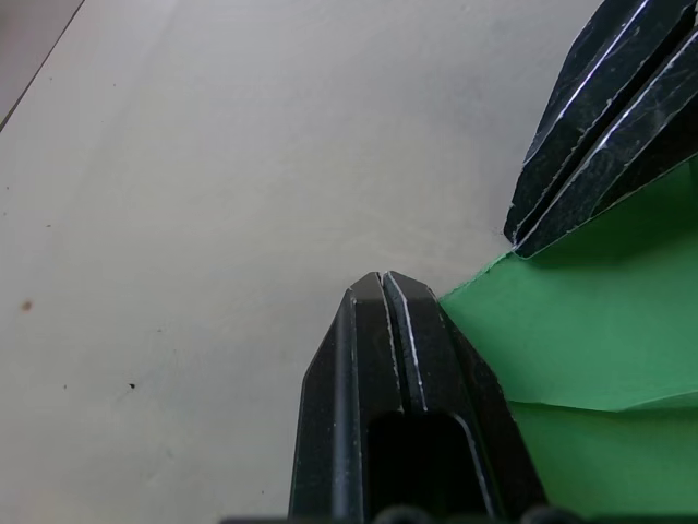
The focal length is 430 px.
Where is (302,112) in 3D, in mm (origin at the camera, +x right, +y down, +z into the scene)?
(-14, -44, 129)

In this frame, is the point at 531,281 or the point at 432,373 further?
the point at 531,281

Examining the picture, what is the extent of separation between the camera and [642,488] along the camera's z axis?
73 mm

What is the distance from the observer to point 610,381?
0.262ft

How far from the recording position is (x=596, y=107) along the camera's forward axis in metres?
0.074

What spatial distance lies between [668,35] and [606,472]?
0.073 m

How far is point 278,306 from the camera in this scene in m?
0.106

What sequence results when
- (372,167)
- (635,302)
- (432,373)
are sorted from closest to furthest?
(432,373)
(635,302)
(372,167)

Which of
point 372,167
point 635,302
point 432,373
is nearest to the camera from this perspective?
point 432,373

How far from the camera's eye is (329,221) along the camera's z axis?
0.113 meters

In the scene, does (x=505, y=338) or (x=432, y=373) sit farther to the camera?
(x=505, y=338)

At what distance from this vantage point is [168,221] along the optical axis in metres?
0.125

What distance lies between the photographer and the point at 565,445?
7.7 centimetres

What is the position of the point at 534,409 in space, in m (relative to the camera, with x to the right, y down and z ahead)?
(0.035, 0.028, 0.081)

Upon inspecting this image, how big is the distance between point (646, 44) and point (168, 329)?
0.381 feet

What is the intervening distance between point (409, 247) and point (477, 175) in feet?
0.084

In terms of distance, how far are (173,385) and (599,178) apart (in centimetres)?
10.1

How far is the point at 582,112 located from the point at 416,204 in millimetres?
44

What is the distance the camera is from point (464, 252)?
103 millimetres

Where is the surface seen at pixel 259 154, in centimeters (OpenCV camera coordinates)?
(-2.7, -3.1, 12.7)

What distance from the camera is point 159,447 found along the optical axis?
0.323ft

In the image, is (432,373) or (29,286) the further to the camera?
(29,286)
